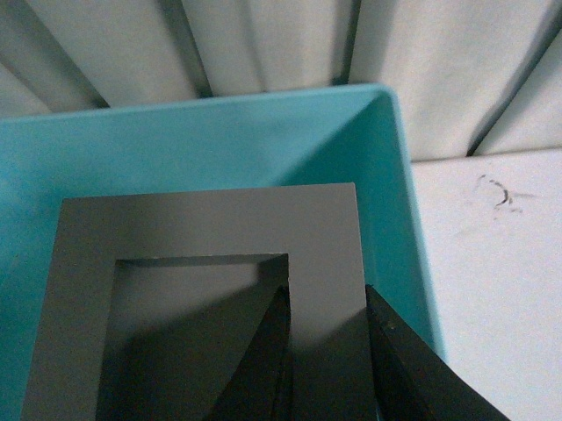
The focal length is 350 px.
closer: the spot at (x=161, y=106) or the spot at (x=214, y=349):
the spot at (x=214, y=349)
the spot at (x=249, y=116) distance from lens:
20.9 cm
distance from camera to the spot at (x=61, y=107):
23.5 cm
estimated depth of the spot at (x=512, y=94):
23.6 cm
farther from viewpoint the spot at (x=47, y=107) vs the spot at (x=327, y=374):
the spot at (x=47, y=107)
